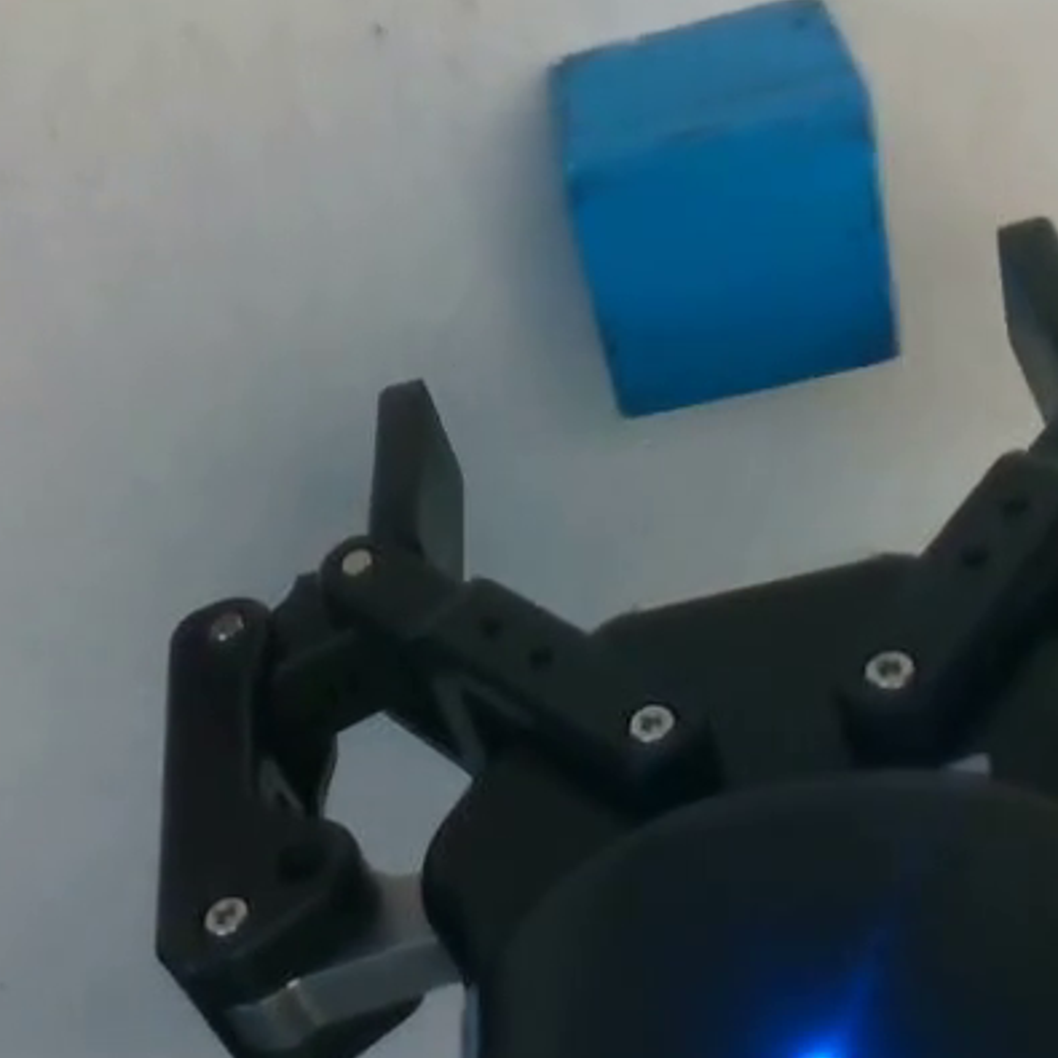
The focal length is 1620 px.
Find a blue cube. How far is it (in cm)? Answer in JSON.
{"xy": [727, 202], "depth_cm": 26.1}
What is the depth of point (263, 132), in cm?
30.5
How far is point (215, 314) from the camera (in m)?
0.328
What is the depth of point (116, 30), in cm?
29.4
